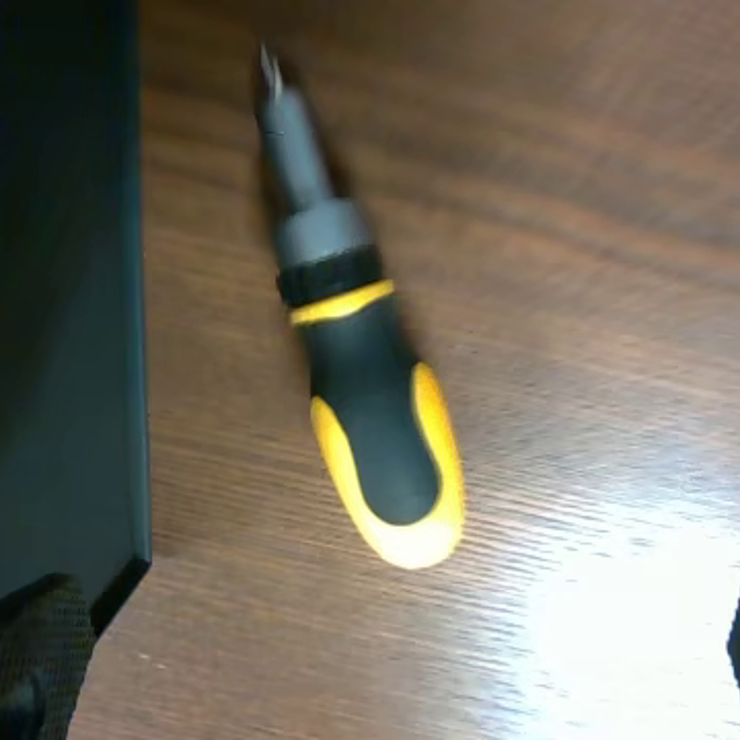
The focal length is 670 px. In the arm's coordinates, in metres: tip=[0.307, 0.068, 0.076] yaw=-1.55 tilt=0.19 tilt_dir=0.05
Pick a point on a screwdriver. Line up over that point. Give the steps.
Screwdriver: at (381, 420)
Spot straight below the gripper: (411, 466)
Offset right in the image ≈ -0.007 m
Offset up in the image ≈ 0.011 m
Image right, in the arm's axes = (cos(yaw), sin(yaw)) = (cos(-1.55), sin(-1.55)) = (0.021, -1.000)
Image up, in the arm's axes = (-sin(yaw), cos(yaw)) = (1.000, 0.021)
Move = offset right × image right + offset up × image up = -0.007 × (0.021, -1.000) + 0.011 × (1.000, 0.021) = (0.011, 0.007) m
New position = tip + move = (0.307, 0.068) + (0.011, 0.007) = (0.318, 0.075) m
Distance to move = √(0.011² + 0.007²) = 0.013 m
Already lined up (within 0.02 m)? 0.013 < 0.02, so yes
